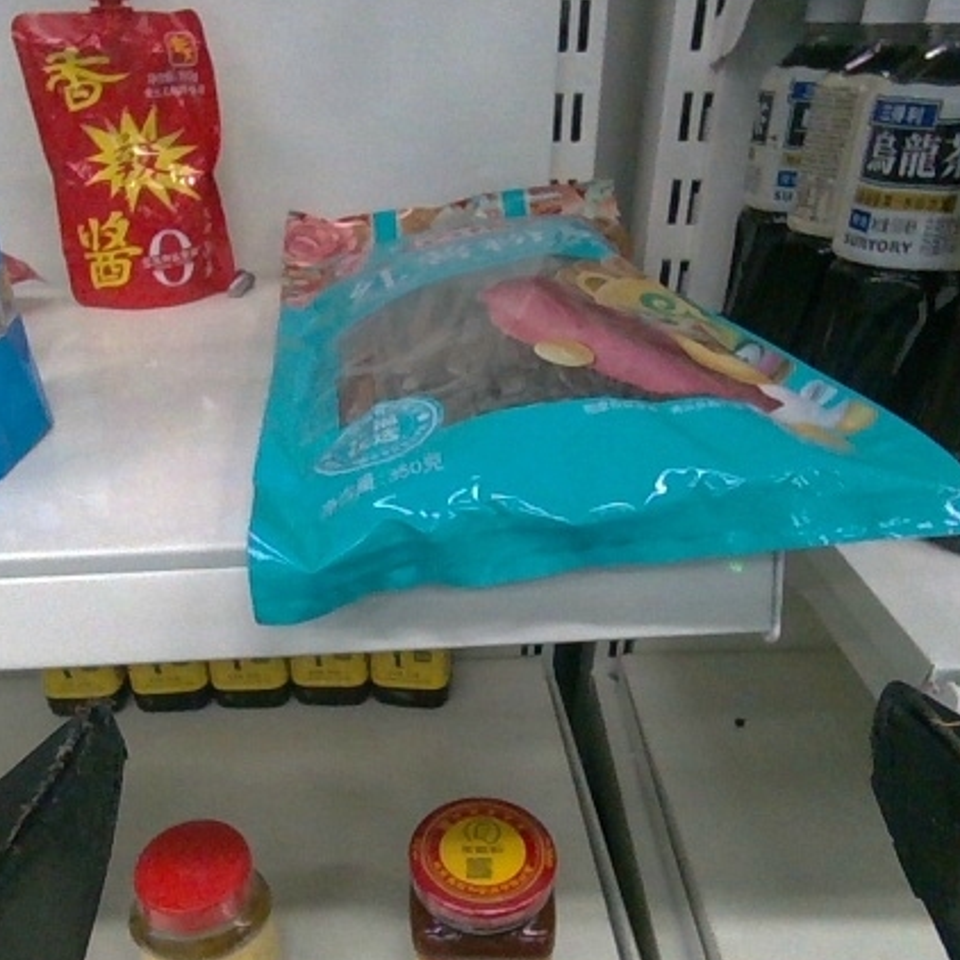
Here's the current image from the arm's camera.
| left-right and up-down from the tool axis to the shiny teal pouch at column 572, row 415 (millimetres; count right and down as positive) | 41, 35 |
